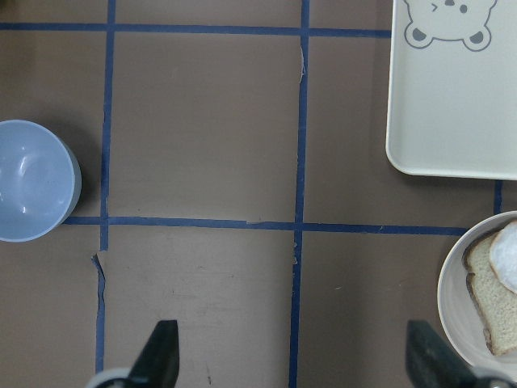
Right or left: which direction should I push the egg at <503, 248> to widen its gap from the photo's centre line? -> Right.
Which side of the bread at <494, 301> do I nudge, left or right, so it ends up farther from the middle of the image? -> Left.
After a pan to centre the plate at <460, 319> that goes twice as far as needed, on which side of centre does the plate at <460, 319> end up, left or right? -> Left.
